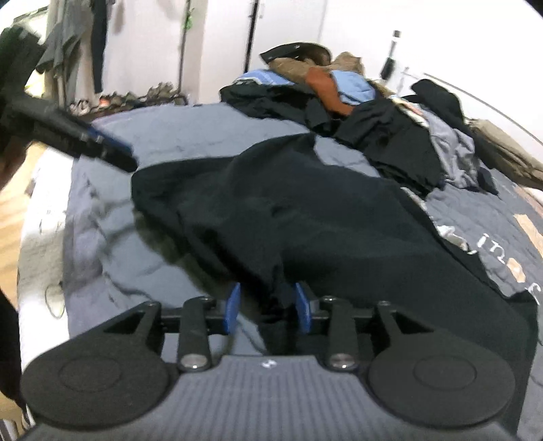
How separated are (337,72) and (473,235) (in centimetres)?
55.5

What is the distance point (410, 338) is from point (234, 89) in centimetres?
71.7

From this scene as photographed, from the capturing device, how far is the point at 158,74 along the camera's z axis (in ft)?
5.845

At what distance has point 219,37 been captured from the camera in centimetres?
150.4

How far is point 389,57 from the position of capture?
1490 mm

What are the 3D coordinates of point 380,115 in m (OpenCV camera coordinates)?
(0.270, -0.269, 0.517)

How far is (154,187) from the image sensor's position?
9.25 inches

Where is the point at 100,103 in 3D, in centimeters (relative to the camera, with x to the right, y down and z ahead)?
(-131.3, -97.5, 149.1)

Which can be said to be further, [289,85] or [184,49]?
[184,49]

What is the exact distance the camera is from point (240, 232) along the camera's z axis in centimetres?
18.6

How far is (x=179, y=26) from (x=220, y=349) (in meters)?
2.419

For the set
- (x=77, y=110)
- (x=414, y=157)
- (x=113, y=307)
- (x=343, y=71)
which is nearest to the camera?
(x=113, y=307)

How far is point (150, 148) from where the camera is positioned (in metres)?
0.390

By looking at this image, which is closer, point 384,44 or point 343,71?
point 343,71

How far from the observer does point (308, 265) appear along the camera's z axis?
0.173 meters

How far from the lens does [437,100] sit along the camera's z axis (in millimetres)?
538

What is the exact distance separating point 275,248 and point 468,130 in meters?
0.706

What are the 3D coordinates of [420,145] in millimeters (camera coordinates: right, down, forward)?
(359, -195, 493)

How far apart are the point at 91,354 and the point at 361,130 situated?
0.568 m

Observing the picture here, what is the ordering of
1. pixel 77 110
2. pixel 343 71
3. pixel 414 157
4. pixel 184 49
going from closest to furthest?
1. pixel 414 157
2. pixel 343 71
3. pixel 77 110
4. pixel 184 49

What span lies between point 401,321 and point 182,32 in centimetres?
240.8

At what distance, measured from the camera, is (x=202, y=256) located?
178mm

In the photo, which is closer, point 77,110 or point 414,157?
point 414,157
